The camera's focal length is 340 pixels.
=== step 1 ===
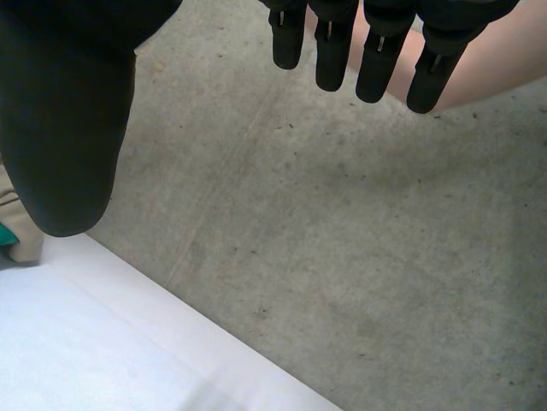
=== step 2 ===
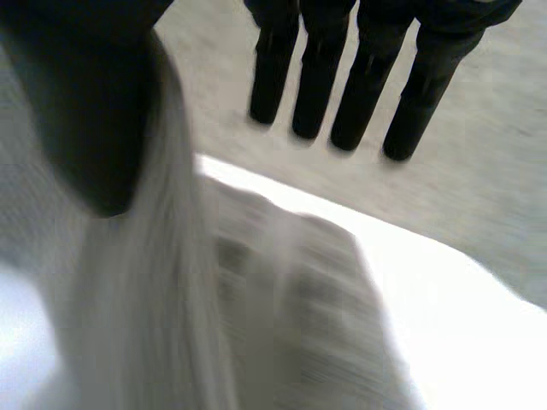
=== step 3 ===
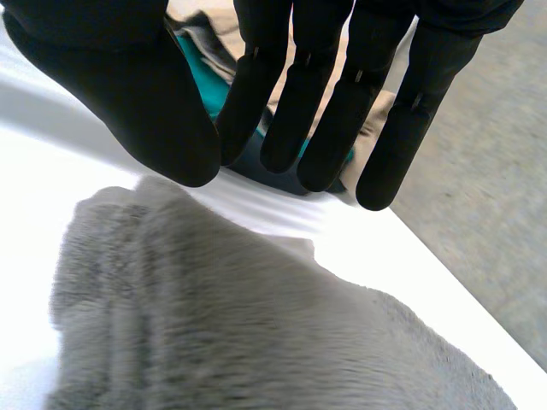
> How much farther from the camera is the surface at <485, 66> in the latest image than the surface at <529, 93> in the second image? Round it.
15 cm
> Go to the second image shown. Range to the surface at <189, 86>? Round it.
54 cm
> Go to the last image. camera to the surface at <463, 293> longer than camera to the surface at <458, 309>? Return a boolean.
True
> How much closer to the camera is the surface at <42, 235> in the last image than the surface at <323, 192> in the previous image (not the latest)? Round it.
36 cm
